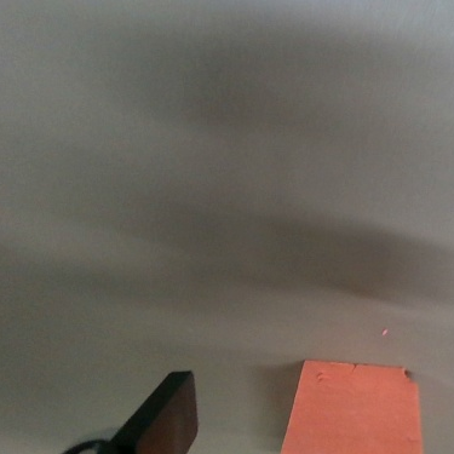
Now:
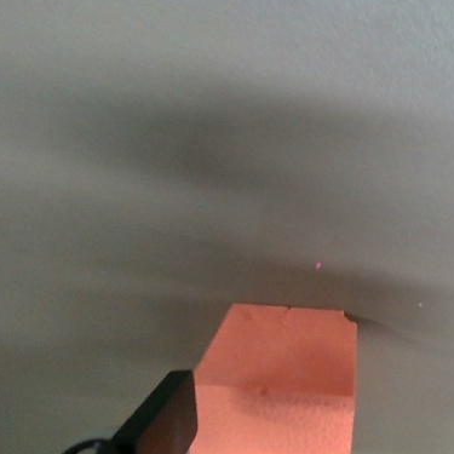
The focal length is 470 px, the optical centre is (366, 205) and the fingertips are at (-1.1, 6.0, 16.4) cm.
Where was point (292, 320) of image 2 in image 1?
[359, 380]
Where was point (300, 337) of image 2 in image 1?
[369, 401]
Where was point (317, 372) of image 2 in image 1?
[389, 442]
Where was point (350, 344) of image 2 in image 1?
[414, 408]
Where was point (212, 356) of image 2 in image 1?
[294, 426]
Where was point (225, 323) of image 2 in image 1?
[301, 386]
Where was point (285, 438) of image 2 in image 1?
out of view
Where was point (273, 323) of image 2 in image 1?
[343, 385]
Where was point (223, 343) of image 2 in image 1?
[302, 409]
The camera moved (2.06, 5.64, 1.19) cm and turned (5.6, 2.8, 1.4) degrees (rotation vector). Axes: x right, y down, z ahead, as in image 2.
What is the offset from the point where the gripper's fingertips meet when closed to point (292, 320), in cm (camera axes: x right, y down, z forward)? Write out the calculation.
In image 1: (359, 380)
Lens distortion: small
With the camera's turn undone = (359, 380) rotated by (-5.6, -2.8, -1.4) degrees = (340, 435)
Disparity in y = 435 - 320 = 115 px
Pixels from centre = 435 - 205 = 230 px
Depth = (focal length × move down - pixels from centre × move ahead) / disparity = (470 × 5.64 - 230 × 1.19) / 115 = (2650.8 - 273.7) / 115 = 2377.1 / 115 = 20.7 cm
Right of the camera = (x - centre x) × depth / focal length = (292 - 366) × 20.7 / 470 = -3.3 cm
Down from the camera = (y - centre y) × depth / focal length = (320 - 205) × 20.7 / 470 = 5.1 cm
Offset = (right, down, depth) - fingertips = (-3.3, 5.1, 20.7) - (-1.1, 6.0, 16.4) = (-2.2, -0.9, 4.3) cm
Is that point where the fingertips would close? no
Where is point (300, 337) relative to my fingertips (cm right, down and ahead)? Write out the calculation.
In image 1: (369, 401)
Lens distortion: small
With the camera's turn undone = (369, 401) rotated by (-5.6, -2.8, -1.4) degrees = (351, 458)
Disparity in y = 458 - 337 = 121 px
Pixels from centre = 458 - 205 = 253 px
Depth = (focal length × move down - pixels from centre × move ahead) / disparity = (470 × 5.64 - 253 × 1.19) / 121 = (2650.8 - 301.07) / 121 = 2349.73 / 121 = 19.4 cm
Right of the camera = (x - centre x) × depth / focal length = (300 - 366) × 19.4 / 470 = -2.7 cm
Down from the camera = (y - centre y) × depth / focal length = (337 - 205) × 19.4 / 470 = 5.4 cm
Offset = (right, down, depth) - fingertips = (-2.7, 5.4, 19.4) - (-1.1, 6.0, 16.4) = (-1.6, -0.6, 3.0) cm
Is that point where the fingertips would close? no
